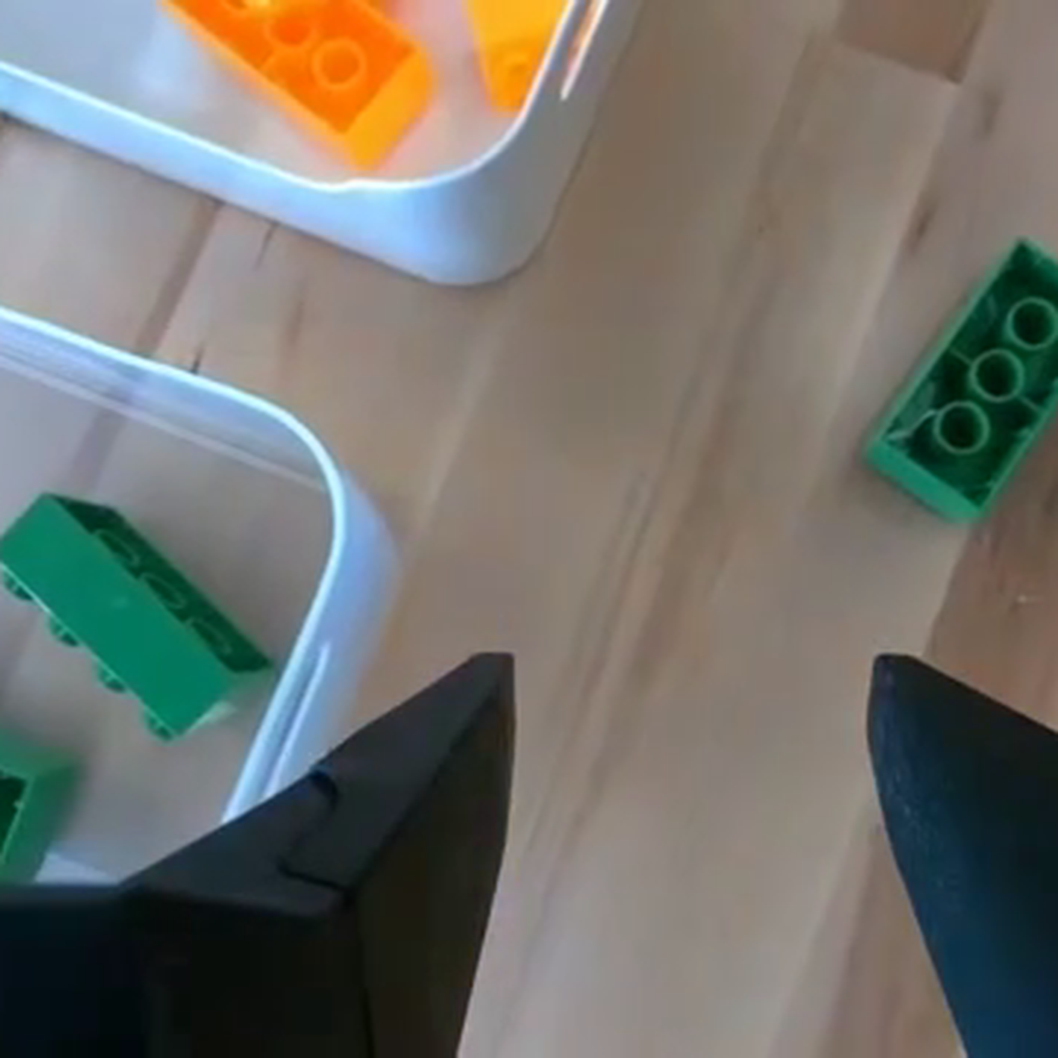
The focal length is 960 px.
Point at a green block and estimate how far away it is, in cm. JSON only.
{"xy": [971, 412], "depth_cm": 23.5}
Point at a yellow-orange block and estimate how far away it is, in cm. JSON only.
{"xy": [324, 54], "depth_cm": 23.9}
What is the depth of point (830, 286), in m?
0.259
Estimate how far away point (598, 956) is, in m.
0.246
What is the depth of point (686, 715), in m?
0.250
